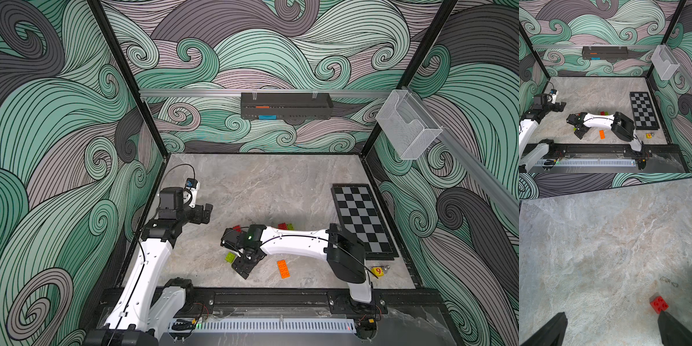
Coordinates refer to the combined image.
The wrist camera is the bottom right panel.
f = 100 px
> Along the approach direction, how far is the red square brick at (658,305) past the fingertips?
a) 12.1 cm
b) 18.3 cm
a
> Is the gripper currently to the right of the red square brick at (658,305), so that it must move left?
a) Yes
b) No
b
